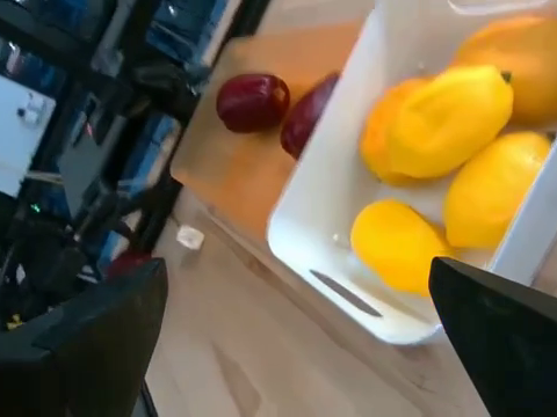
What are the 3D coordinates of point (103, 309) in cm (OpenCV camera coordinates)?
(-3.4, 2.0, 7.3)

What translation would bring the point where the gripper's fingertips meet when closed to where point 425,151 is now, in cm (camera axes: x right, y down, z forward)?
(6.7, -4.9, 8.7)

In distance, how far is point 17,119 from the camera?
2.81 meters

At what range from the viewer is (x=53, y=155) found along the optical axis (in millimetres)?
2950

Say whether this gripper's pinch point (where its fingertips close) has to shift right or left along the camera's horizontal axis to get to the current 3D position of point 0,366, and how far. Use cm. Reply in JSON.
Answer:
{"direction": "left", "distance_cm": 4.5}

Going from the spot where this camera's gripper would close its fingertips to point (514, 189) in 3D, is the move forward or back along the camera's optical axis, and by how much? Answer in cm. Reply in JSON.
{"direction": "forward", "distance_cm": 7.3}

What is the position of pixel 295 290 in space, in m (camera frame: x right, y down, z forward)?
(0.015, 0.074, 0.341)

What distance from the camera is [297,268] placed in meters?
0.24

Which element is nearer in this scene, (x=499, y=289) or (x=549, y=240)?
(x=499, y=289)

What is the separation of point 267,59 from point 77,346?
43.1 centimetres

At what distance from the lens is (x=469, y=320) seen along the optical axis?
0.296ft

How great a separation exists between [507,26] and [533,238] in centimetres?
11.7

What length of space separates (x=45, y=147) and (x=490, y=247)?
11.080 ft

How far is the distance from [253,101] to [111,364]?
370mm

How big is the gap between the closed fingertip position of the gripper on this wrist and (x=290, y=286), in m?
0.24

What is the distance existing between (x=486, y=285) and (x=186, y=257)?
0.47m

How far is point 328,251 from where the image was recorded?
0.28 metres

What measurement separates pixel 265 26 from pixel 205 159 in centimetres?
23.5

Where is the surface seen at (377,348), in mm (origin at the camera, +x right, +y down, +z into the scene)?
(69, 97, 262)

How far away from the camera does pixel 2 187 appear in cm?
282.8

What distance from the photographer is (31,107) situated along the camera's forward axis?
111.83 inches

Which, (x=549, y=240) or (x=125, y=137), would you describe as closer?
(x=549, y=240)

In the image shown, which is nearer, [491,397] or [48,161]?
[491,397]

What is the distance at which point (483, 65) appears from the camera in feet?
0.68

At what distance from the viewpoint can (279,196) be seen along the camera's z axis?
1.329 ft

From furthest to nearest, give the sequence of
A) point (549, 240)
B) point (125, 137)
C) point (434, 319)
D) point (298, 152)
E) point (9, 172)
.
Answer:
point (9, 172), point (125, 137), point (298, 152), point (434, 319), point (549, 240)

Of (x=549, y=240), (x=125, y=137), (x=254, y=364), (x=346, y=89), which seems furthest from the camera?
(x=125, y=137)
